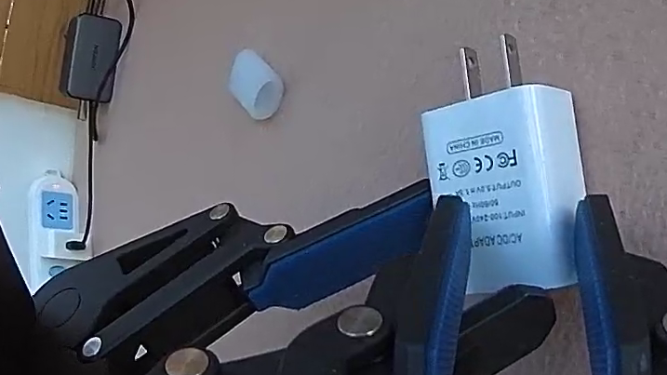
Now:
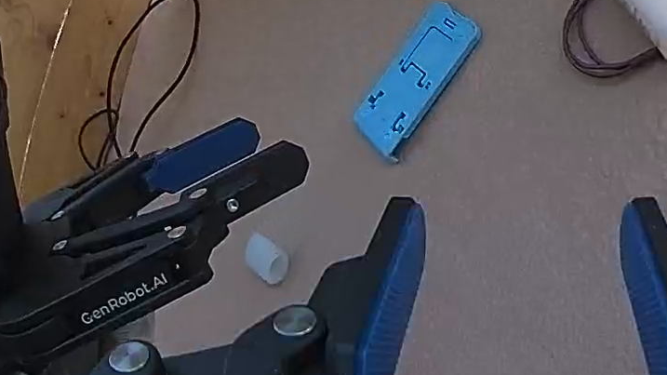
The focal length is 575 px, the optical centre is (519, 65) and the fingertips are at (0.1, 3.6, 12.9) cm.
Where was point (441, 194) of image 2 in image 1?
[516, 4]
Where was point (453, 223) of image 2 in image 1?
[534, 49]
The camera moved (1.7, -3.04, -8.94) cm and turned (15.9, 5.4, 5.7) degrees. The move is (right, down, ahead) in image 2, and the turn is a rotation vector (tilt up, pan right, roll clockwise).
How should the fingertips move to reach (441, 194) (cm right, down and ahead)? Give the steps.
Same point in image 1: (516, 4)
Lens distortion: too large to triangulate
Estimated depth ≈ 24.8 cm
Right of the camera = (x - centre x) * depth / focal length = (441 - 519) * 24.8 / 575 = -3.4 cm
Down from the camera = (y - centre y) * depth / focal length = (194 - 65) * 24.8 / 575 = 5.6 cm
From the fingertips = (right, down, depth) - fingertips = (-3.4, 5.6, 24.8) - (0.1, 3.6, 12.9) = (-3.5, 2.0, 11.9) cm
Is that point where the fingertips would close? no
